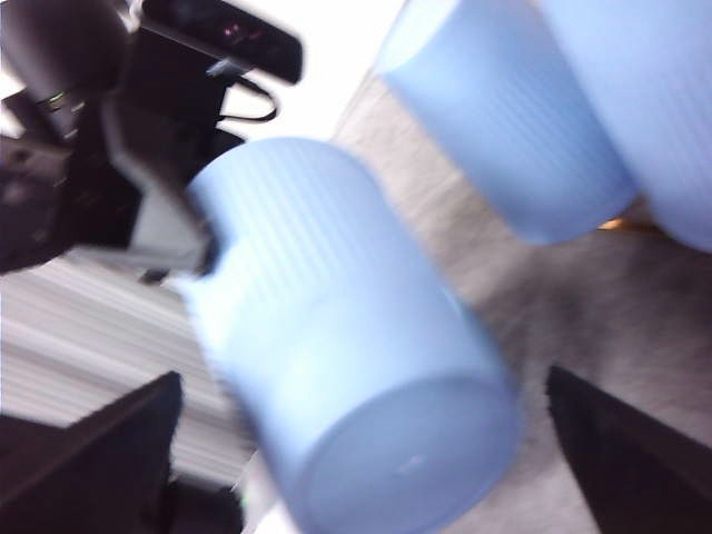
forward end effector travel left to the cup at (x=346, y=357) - 0.9 centimeters
